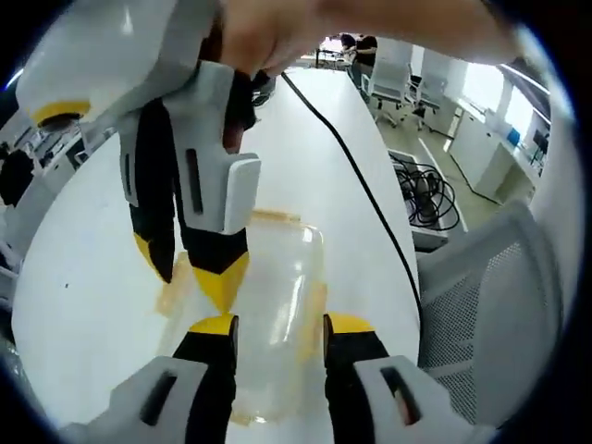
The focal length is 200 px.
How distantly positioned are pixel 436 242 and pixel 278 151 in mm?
427

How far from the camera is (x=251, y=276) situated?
22.2 cm

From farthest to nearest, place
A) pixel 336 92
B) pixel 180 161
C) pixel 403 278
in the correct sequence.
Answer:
pixel 336 92 → pixel 403 278 → pixel 180 161

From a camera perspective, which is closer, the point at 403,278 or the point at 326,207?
the point at 403,278

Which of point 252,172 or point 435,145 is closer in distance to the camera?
point 252,172

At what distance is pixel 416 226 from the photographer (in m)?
0.400

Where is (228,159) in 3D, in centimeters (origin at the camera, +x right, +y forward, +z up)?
(-2.3, 6.6, 2.3)

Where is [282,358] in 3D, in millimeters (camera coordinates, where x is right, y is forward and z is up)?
(-9, 165, -136)

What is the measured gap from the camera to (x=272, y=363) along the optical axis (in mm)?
162

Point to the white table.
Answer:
(92, 277)

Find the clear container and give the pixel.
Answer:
(278,305)

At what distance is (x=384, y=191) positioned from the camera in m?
0.304

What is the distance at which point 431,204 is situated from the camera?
16.52 inches

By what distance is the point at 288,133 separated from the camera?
1.381ft

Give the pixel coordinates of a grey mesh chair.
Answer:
[490, 314]

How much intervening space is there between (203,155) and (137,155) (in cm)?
6.0

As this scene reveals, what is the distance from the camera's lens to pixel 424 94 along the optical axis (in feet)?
5.905

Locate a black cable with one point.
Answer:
(365, 188)

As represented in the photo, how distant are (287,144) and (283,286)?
294mm

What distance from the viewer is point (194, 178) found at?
0.071 meters

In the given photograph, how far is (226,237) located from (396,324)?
0.205 meters
